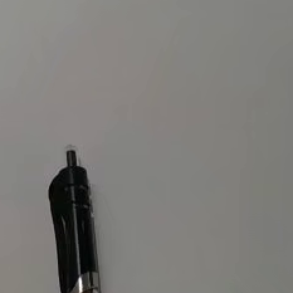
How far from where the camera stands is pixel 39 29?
9.24 inches

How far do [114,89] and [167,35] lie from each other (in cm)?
3.6

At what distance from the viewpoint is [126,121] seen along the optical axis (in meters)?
0.211

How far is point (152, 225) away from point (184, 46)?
0.084 metres

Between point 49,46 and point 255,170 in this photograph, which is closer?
point 255,170

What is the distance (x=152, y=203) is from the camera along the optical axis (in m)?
0.194

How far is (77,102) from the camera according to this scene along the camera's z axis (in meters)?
0.216

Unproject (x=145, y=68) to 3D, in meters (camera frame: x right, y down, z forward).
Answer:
(-0.001, -0.034, 0.222)

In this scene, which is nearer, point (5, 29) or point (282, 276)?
point (282, 276)

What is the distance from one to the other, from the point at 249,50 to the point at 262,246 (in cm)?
8.6

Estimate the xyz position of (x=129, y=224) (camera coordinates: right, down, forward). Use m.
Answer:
(-0.007, 0.030, 0.191)

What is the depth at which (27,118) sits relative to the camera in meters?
0.213

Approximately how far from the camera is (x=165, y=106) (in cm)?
21.3

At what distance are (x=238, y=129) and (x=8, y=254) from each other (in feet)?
0.342

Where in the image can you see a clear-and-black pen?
[77,240]

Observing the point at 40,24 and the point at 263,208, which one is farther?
the point at 40,24

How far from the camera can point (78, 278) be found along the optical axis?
174 millimetres

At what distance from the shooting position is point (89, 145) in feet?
0.676
